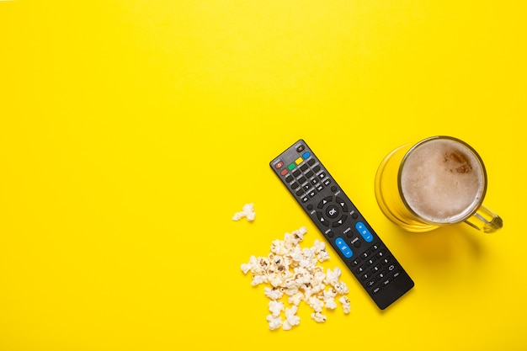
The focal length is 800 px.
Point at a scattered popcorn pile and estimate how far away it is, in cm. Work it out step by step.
Location: (296, 279)
Endpoints: (251, 256), (348, 312)
Apparent size = √((348 − 251)² + (312 − 256)²) = 112 px
Real size ≈ 11.4 cm
Depth = focal length × real size ÷ apparent size = 800 × 11.4 ÷ 112 = 81.4 cm
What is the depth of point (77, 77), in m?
0.84
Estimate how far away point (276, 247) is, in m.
0.82
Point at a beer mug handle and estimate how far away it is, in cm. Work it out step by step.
Location: (485, 220)
Endpoints: (465, 220), (503, 223)
Apparent size = √((503 − 465)² + (223 − 220)²) = 38 px
Real size ≈ 3.7 cm
Depth = focal length × real size ÷ apparent size = 800 × 3.7 ÷ 38 = 77.9 cm
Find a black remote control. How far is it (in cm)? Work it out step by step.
Location: (343, 225)
Endpoints: (285, 151), (398, 297)
Apparent size = √((398 − 285)² + (297 − 151)²) = 185 px
Real size ≈ 18.7 cm
Depth = focal length × real size ÷ apparent size = 800 × 18.7 ÷ 185 = 80.9 cm
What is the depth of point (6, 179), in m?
0.84
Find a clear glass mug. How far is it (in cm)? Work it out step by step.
Location: (434, 186)
Endpoints: (375, 176), (502, 220)
Apparent size = √((502 − 375)² + (220 − 176)²) = 134 px
Real size ≈ 12.6 cm
Depth = focal length × real size ÷ apparent size = 800 × 12.6 ÷ 134 = 75.2 cm
